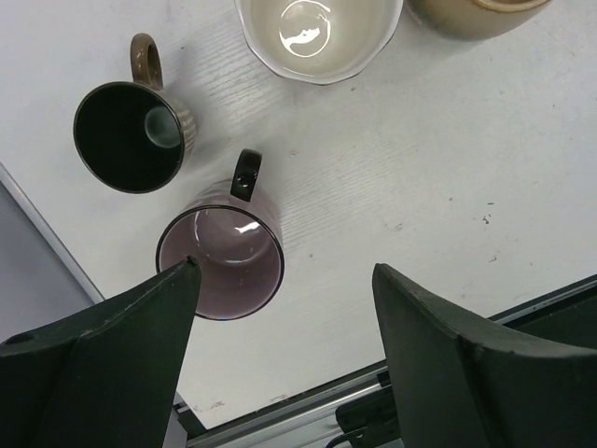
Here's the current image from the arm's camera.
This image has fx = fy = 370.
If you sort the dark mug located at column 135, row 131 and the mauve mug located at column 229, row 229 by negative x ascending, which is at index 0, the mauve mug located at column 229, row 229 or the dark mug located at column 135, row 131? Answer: the mauve mug
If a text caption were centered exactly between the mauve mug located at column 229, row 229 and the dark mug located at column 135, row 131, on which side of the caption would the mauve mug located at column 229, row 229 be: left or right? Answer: right
